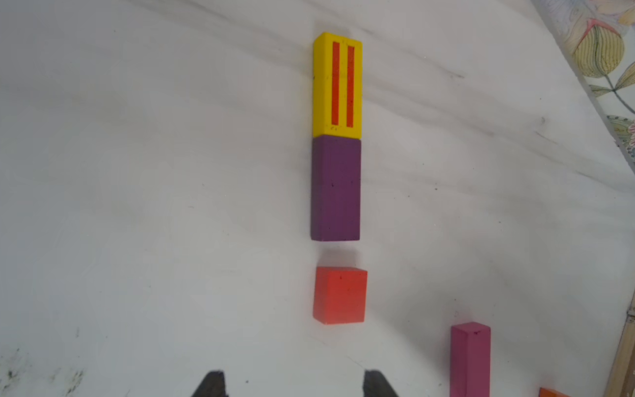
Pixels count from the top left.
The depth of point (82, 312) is 146 mm.
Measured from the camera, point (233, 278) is 181 mm away.
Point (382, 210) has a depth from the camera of 235 mm.
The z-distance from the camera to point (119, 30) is 156 mm.
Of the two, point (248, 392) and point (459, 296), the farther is point (459, 296).
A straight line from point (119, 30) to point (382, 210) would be 183 mm long.
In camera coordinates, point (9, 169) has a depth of 134 mm.
